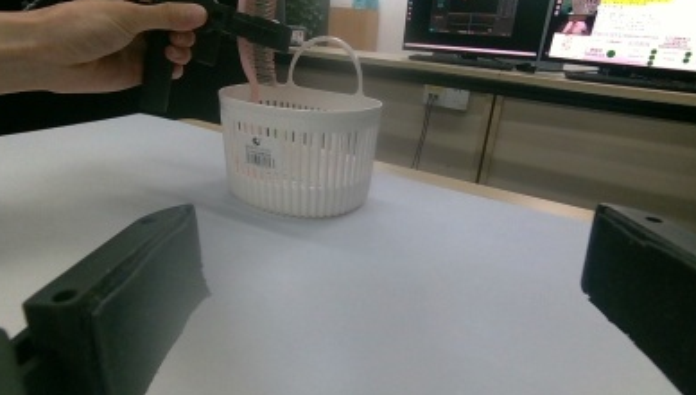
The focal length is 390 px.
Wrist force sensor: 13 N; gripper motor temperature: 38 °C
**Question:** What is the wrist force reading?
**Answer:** The wrist force sensor reads 13 N.

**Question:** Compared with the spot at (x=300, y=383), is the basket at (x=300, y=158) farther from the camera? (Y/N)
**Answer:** Y

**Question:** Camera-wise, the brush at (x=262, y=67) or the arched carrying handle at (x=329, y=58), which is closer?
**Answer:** That's the brush.

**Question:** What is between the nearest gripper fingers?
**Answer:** Nothing, they are open and empty

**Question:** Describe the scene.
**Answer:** A white slotted plastic basket with an arched handle stands on a pale table. At the upper left, a hand holds a black device near a pink, bristled object at the basket. Behind the table are lit monitors on a desk, and two dark gripper fingers show at the lower edges.

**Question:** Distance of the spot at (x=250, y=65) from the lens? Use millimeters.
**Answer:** Roughly 385 millimetres.

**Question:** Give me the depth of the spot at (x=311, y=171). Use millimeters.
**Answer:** 337 millimetres or so.

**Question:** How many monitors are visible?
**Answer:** Two

